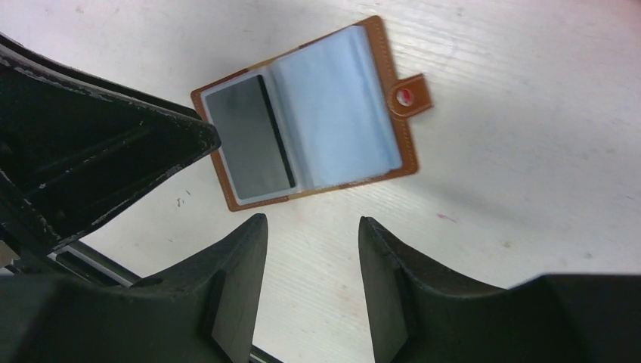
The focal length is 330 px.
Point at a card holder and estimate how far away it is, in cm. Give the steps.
Position in the image: (308, 113)
Opposite edges: (295, 50), (341, 187)
Size in pixels = sqrt((341 - 295)**2 + (187 - 50)**2) = 145 px
Actual size ~ 10.0 cm
Depth = focal length * actual size / size in pixels = 330 * 10.0 / 145 = 22.8 cm
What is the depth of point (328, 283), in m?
0.269
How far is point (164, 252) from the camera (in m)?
0.329
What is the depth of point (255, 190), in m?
0.264
